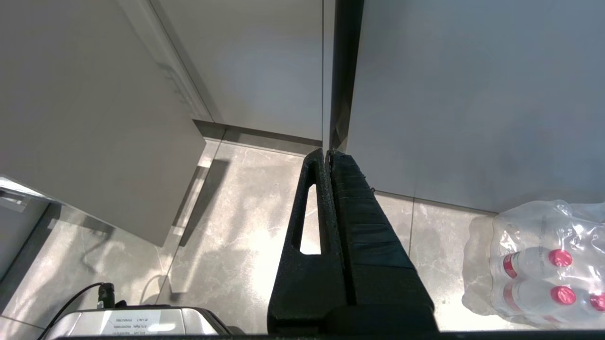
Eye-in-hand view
Q: Is the spot at pixel (15, 98) less than 50 cm out from the lens? True or false?
A: True
Q: Is the spot at pixel (506, 60) less than 20 cm out from the lens? True or false?
A: False
Q: Is the spot at pixel (213, 170) less than 200 cm out from the lens? True or false?
A: True
Q: Is the spot at pixel (295, 92) less than 45 cm out from the lens? True or false?
A: False
Q: Is the spot at pixel (445, 155) less than 26 cm out from the lens? True or false?
A: False
Q: Is the spot at pixel (385, 122) less than 30 cm out from the lens? True or false?
A: False
Q: If I'm looking through this camera, how far away is the spot at pixel (159, 244)? Round it. Tell me briefly.
A: The camera is 69 cm from the spot at pixel (159, 244).
Q: how far the spot at pixel (159, 244) from the spot at pixel (506, 60)
Round it. Tell me briefly.
A: It comes to 73 cm.
